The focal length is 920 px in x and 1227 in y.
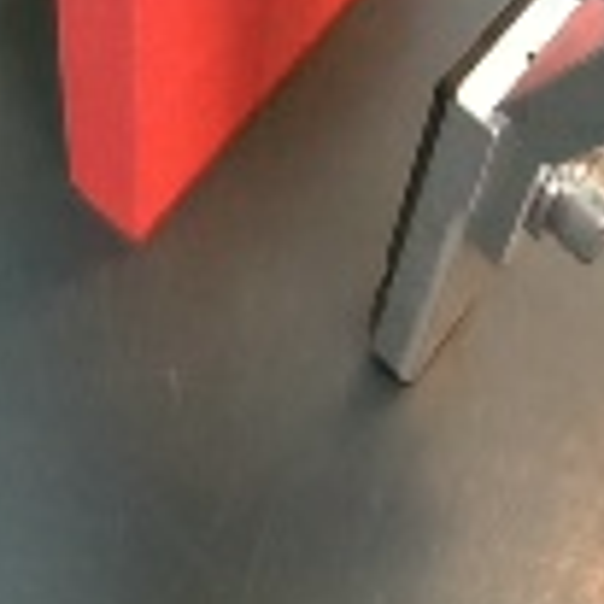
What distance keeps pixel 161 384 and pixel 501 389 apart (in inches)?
1.90

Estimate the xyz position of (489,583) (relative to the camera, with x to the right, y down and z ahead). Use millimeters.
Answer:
(23, 27, 123)

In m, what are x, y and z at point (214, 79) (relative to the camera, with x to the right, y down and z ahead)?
(-0.013, -0.025, 0.136)

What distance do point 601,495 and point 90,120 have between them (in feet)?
0.263

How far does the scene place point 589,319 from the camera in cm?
14.6

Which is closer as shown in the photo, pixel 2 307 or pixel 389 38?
pixel 2 307

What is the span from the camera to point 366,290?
142mm

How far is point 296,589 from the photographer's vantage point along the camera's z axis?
0.388ft

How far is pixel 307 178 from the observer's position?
0.152 m

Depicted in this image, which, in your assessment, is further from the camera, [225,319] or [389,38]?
[389,38]

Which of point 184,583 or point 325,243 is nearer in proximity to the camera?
point 184,583

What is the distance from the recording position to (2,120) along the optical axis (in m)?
0.148

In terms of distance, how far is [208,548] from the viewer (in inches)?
4.68

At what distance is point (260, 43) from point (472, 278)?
0.044 m

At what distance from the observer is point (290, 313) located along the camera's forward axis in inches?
5.45

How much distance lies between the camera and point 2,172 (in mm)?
143

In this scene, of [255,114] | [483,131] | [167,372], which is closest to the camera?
[483,131]

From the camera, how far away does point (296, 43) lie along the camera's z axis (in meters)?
0.155

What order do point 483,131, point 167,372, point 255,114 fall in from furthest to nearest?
point 255,114, point 167,372, point 483,131

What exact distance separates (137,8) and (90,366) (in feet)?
0.128

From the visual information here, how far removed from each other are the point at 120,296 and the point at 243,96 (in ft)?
0.104

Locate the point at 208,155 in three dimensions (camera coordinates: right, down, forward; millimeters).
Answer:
(-15, -17, 145)
